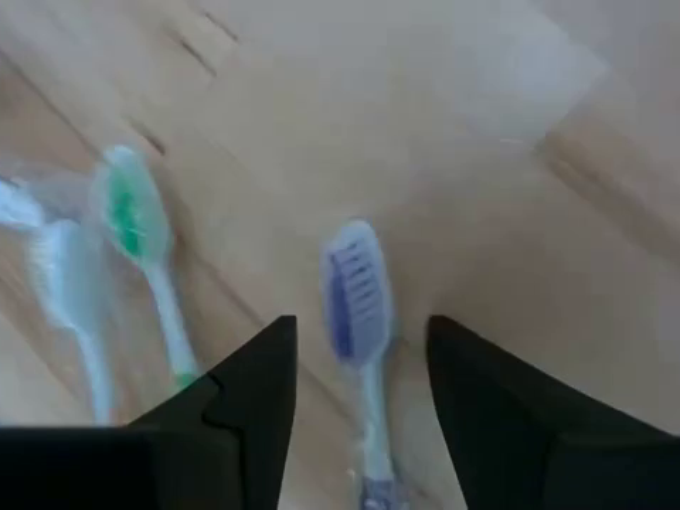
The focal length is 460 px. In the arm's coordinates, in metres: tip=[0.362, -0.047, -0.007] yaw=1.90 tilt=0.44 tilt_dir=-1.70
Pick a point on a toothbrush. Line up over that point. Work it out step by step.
Toothbrush: pixel (357, 288)
Going straight down, the gripper lands at: (363, 336)
Gap right in the picture ≈ -0.001 m
Gap up in the picture ≈ 0.013 m
Picture right, in the arm's axes = (cos(yaw), sin(yaw)) = (cos(1.90), sin(1.90)) = (-0.323, 0.946)
Picture up, in the arm's axes = (-sin(yaw), cos(yaw)) = (-0.946, -0.323)
Move = gap right × picture right + gap up × picture up = -0.001 × (-0.323, 0.946) + 0.013 × (-0.946, -0.323) = (-0.012, -0.005) m
Goal = tip + move = (0.362, -0.047) + (-0.012, -0.005) = (0.350, -0.052) m
Length of the move = √((-0.012)² + (-0.005)²) = 0.013 m
Lined up to begin with (within 0.02 m)? 0.013 < 0.02, so yes
